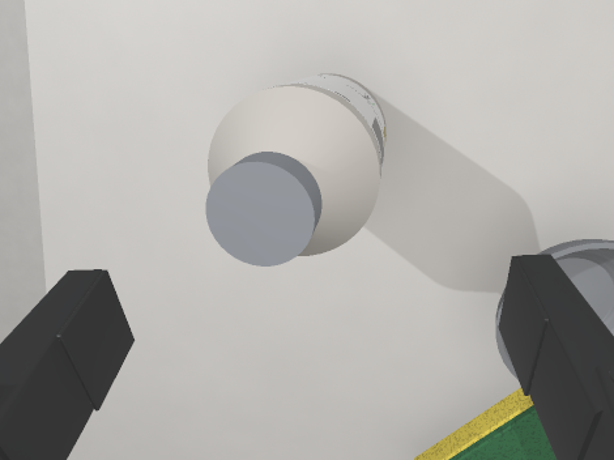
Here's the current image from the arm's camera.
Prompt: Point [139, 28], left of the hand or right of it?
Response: Left for point [139, 28].

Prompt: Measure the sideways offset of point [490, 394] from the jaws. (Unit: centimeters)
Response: Close to 10.1 cm right.

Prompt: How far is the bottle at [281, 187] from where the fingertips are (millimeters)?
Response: 32 mm from the fingertips.

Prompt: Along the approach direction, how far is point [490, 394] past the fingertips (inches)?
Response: Still 4.5 in.

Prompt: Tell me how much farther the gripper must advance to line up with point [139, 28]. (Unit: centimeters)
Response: 18.2 cm forward.

